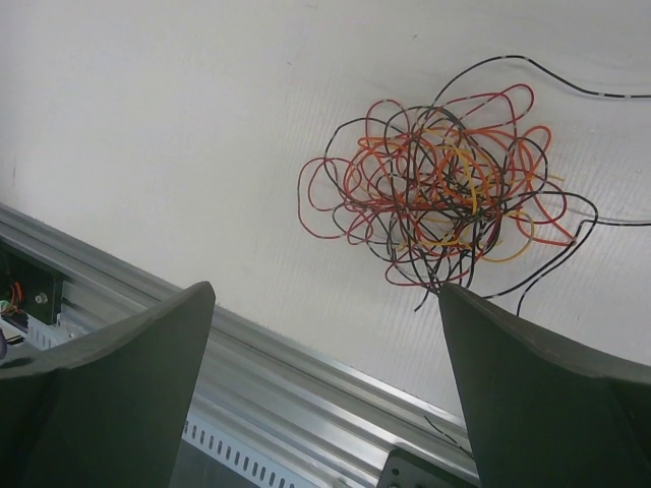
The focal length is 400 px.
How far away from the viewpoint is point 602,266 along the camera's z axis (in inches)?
10.54

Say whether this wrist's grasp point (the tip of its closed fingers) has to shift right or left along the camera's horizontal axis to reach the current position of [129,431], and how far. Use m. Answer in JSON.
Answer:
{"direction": "left", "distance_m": 0.044}

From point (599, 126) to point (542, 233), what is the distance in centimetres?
7.5

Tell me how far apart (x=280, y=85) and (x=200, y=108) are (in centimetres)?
8.2

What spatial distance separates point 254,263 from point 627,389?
0.327 metres

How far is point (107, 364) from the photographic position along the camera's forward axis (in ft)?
0.263

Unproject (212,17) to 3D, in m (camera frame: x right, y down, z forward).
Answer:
(-0.103, -0.193, 0.344)

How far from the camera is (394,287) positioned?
1.055ft

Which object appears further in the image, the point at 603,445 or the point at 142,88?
the point at 142,88

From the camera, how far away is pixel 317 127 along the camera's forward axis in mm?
324

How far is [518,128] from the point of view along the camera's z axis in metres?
0.274

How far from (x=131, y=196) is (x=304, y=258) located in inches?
7.87

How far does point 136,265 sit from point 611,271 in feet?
1.378

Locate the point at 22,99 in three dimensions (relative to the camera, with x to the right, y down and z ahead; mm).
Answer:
(-343, -157, 440)

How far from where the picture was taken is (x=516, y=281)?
28.8cm

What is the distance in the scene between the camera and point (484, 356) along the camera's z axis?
0.356 ft

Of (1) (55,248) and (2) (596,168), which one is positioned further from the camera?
(1) (55,248)

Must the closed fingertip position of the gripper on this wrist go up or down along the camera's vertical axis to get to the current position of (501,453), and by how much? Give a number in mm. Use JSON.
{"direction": "down", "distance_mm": 35}

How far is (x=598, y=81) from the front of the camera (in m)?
0.256

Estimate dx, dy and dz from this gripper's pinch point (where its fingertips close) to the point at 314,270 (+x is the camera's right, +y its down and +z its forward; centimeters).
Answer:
(-1.3, 0.7, 19.5)

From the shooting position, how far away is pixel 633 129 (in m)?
0.252

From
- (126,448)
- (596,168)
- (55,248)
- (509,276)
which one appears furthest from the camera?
(55,248)

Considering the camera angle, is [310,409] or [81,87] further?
[81,87]

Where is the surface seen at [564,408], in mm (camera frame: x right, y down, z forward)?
(42, 30, 73)

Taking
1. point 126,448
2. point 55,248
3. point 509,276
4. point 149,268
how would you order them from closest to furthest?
1. point 126,448
2. point 509,276
3. point 149,268
4. point 55,248

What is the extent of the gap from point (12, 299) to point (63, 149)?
203 millimetres

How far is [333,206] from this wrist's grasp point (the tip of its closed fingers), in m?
0.186
